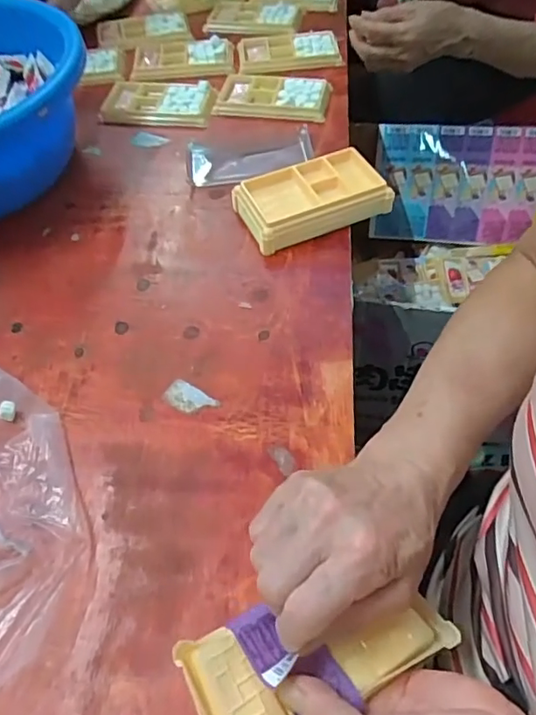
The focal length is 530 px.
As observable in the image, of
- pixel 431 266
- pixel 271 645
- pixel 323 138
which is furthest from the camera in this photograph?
pixel 431 266

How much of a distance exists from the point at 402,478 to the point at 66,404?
0.883 feet

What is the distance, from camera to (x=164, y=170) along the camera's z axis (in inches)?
24.01

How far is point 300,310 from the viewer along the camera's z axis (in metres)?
0.47

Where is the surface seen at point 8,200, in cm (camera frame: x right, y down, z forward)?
(-26.8, -16.2, 55.3)

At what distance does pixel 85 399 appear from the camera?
16.72 inches

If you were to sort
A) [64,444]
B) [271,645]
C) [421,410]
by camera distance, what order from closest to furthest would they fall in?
[271,645] < [421,410] < [64,444]

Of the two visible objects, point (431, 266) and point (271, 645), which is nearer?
point (271, 645)

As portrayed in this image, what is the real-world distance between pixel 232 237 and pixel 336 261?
108 millimetres

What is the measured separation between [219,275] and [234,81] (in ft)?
1.08

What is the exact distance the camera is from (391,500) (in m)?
0.27

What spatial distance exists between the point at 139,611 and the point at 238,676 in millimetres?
102

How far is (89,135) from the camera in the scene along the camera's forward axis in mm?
652

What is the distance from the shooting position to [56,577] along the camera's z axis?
0.34 metres

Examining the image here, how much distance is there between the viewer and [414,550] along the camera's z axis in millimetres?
255

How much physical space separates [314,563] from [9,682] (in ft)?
0.68

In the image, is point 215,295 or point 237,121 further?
point 237,121

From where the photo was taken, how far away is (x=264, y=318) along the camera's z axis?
0.47 meters

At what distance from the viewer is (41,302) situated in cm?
49.4

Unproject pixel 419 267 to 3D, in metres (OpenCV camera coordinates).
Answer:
(0.238, -0.142, 0.842)

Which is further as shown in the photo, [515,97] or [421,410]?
[515,97]

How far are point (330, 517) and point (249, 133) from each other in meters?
0.54

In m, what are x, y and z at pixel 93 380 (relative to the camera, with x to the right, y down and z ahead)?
(-0.143, 0.019, 0.436)
